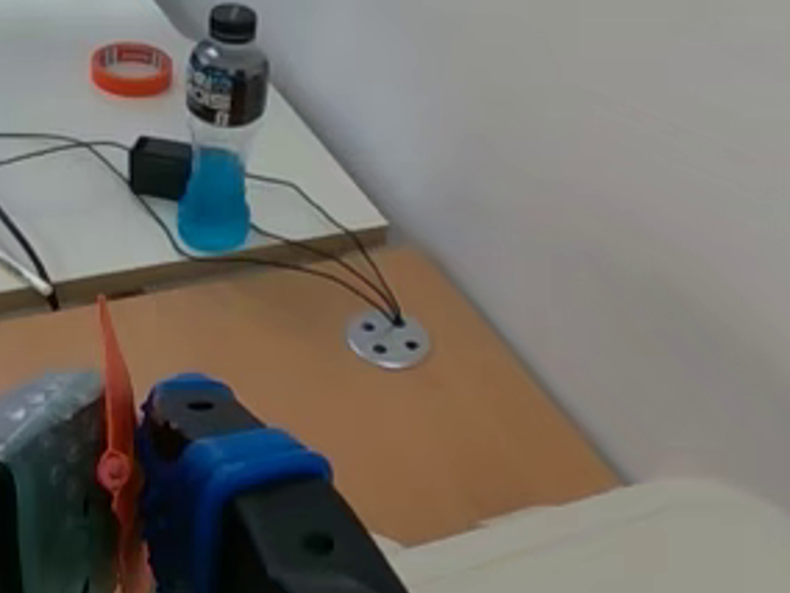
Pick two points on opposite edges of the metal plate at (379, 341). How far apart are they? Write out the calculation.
True size: about 7.2 cm
Edges: (349, 341), (429, 341)
Size in the image = 429 - 349 = 80 px
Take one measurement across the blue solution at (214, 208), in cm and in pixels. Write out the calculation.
True size: about 9.4 cm
Edges: (214, 148), (214, 251)
Size in the image = 251 - 148 = 103 px
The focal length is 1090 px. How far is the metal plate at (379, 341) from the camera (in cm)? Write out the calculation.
Distance from the camera = focal length * true size / size in the image = 1090 * 7.2 / 80 = 98.1 cm
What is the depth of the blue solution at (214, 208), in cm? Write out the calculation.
Distance from the camera = focal length * true size / size in the image = 1090 * 9.4 / 103 = 99.5 cm
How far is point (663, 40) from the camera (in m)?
0.735
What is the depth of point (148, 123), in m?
1.155
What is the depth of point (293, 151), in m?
1.143
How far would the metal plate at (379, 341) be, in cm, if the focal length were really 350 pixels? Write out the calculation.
Distance from the camera = focal length * true size / size in the image = 350 * 7.2 / 80 = 31.5 cm
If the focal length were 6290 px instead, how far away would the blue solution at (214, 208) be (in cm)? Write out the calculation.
Distance from the camera = focal length * true size / size in the image = 6290 * 9.4 / 103 = 574.0 cm
